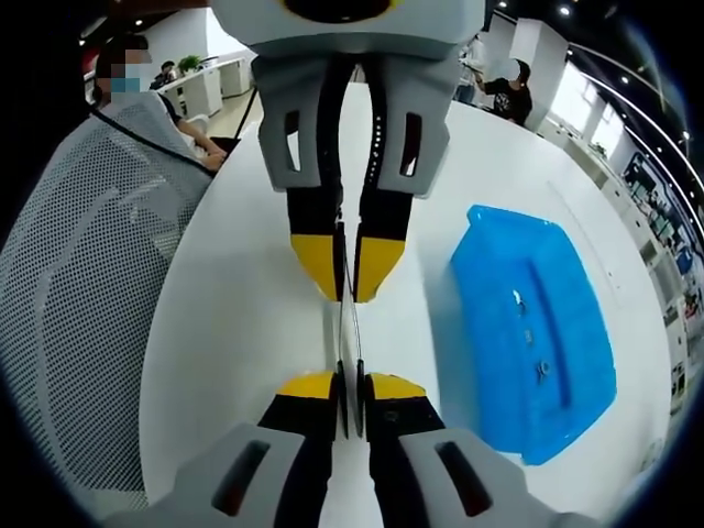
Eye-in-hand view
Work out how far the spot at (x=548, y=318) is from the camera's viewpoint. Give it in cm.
15.3 cm or so.
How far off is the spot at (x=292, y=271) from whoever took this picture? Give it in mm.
About 164 mm.
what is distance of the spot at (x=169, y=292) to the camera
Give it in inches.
Looks like 5.6 in.
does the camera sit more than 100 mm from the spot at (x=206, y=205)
Yes
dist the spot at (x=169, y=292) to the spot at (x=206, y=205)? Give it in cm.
Approximately 10.0 cm.
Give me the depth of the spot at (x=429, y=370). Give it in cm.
About 13.2 cm.
